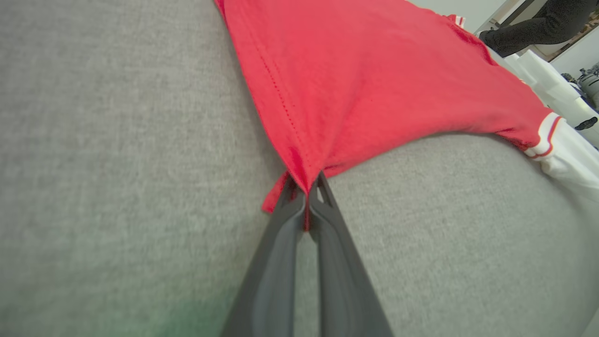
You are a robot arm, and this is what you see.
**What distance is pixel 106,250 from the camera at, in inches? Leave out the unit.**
2.7

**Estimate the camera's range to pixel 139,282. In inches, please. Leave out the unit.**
2.7

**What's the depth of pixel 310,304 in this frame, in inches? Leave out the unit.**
3.4

